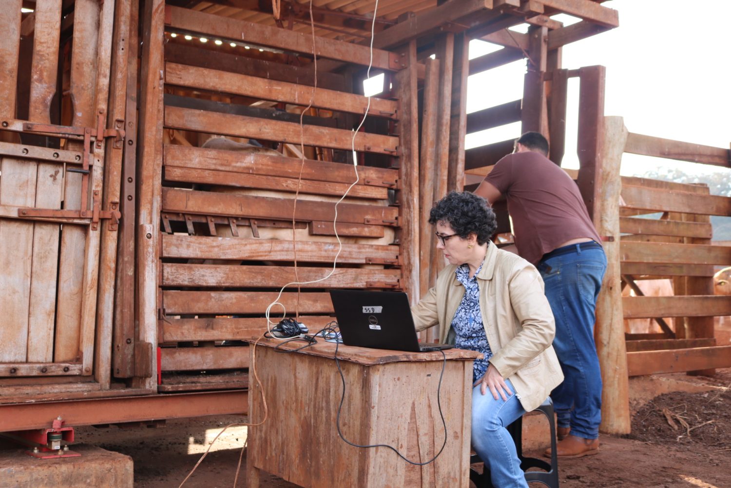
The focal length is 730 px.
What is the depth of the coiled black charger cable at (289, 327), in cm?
401.6
